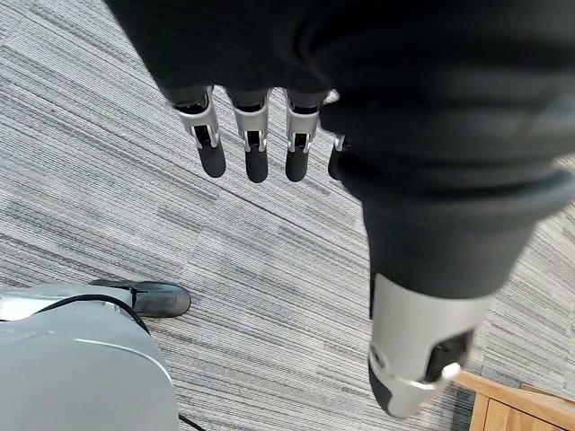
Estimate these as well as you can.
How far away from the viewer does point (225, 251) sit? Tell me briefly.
Its depth is about 58.7cm.

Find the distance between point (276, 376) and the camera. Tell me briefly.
Looks like 61.0cm.

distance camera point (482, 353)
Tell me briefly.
Depth: 87.2cm.

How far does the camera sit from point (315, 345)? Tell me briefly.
It's 64.9cm away.

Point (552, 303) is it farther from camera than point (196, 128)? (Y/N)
Y

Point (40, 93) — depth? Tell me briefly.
50.2cm from the camera.

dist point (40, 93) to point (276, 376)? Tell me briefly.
Best guess: 71.0cm.

